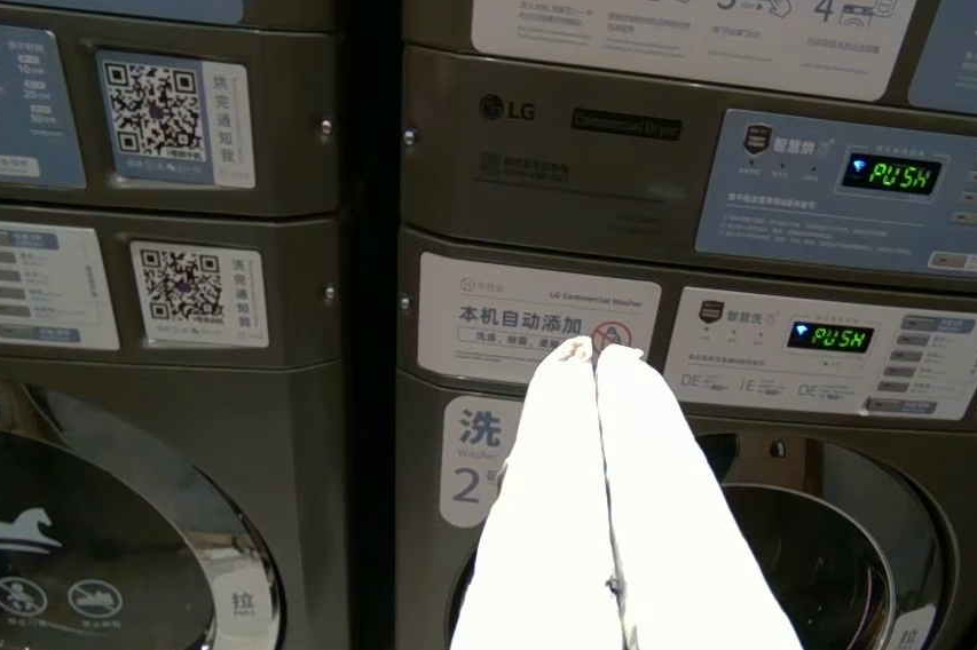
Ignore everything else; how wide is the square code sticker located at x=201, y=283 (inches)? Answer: 3.9
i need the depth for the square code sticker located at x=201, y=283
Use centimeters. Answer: 60.2
